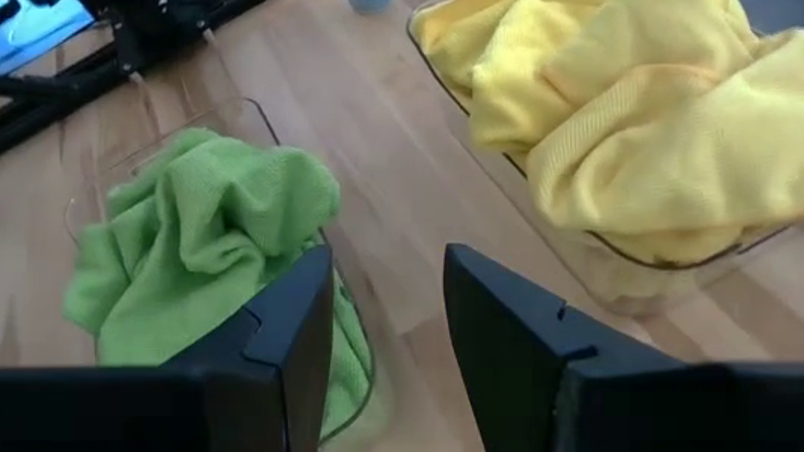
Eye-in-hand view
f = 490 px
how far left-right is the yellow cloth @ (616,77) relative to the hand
Right: 0.13 m.

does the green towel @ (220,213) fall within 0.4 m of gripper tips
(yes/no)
Yes.

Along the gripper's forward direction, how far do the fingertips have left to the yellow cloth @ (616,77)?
0.16 m.

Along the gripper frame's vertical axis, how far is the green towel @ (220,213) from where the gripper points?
Down: 0.07 m.

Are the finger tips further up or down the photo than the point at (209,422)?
Up.

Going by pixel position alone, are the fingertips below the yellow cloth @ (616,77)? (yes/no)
Yes.

